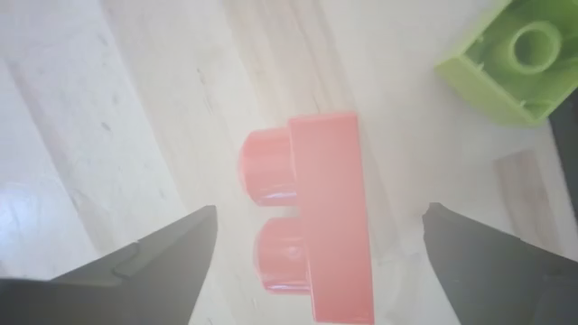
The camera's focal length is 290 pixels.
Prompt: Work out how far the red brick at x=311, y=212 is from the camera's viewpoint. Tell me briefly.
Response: 82 mm or so.

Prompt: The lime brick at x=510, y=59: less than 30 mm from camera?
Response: Nope

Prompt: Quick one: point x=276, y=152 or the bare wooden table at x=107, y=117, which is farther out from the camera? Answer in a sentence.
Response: The bare wooden table at x=107, y=117 is farther.

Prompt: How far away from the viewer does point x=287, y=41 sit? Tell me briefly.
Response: Somewhere near 108 mm.

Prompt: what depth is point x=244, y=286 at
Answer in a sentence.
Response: I'd say 124 mm.

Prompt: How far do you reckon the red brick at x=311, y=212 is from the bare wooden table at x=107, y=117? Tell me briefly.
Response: Around 93 mm.

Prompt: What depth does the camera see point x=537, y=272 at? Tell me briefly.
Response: 60 mm, roughly.

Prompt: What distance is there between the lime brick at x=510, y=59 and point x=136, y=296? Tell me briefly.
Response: Somewhere around 115 mm.

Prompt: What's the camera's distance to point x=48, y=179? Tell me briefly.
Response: Somewhere near 122 mm.

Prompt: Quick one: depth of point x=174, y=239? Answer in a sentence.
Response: I'd estimate 77 mm.

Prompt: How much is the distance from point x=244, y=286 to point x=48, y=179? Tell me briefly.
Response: ~95 mm

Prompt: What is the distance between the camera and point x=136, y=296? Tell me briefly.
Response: About 61 mm from the camera.

